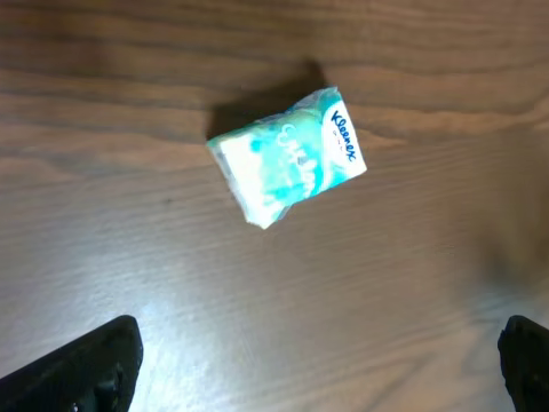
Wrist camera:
Find: distance between gripper tips and the teal Kleenex pack at (289, 156). (in centimeters)
10.7 cm

